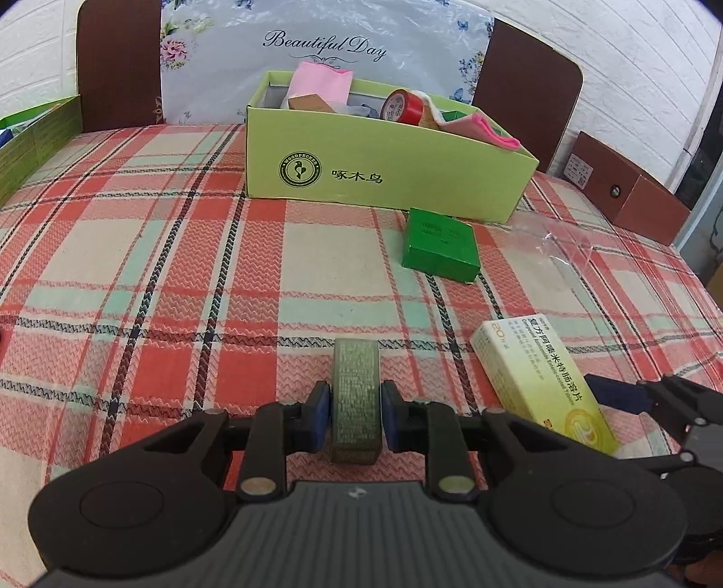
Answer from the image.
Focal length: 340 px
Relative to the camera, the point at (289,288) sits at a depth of 22.6 centimeters.
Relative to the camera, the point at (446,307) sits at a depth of 24.2 centimeters.
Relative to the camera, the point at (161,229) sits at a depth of 24.4 centimeters.
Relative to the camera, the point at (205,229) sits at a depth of 25.2 centimeters.
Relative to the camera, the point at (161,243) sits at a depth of 23.3 centimeters.
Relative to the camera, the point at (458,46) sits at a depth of 38.3 centimeters.
